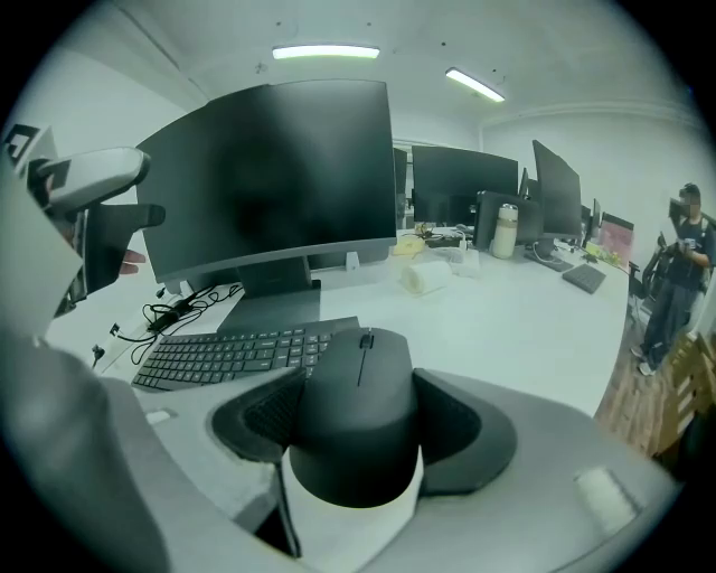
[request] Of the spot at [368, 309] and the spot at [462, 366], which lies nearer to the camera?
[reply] the spot at [462, 366]
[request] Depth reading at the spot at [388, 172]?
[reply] 26.2 centimetres
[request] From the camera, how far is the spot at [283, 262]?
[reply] 35.9 centimetres
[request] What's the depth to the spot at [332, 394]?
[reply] 8.8 centimetres
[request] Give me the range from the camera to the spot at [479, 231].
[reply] 58.2 centimetres
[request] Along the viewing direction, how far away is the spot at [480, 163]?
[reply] 60.7 centimetres
